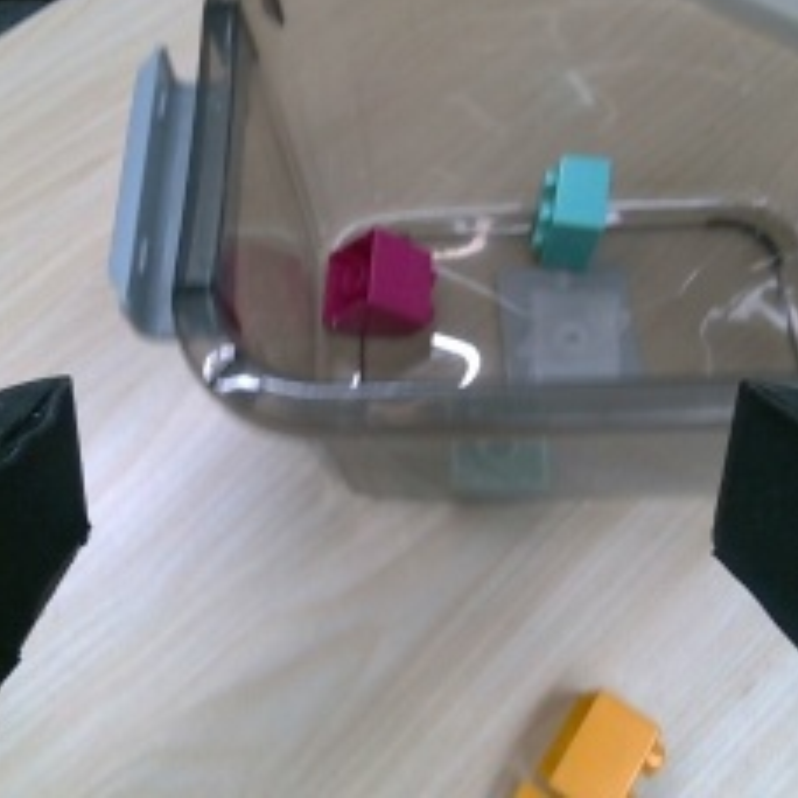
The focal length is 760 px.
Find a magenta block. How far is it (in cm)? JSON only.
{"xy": [379, 267], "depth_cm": 28.9}
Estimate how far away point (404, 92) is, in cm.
27.5
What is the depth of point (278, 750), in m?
0.25
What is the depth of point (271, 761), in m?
0.25
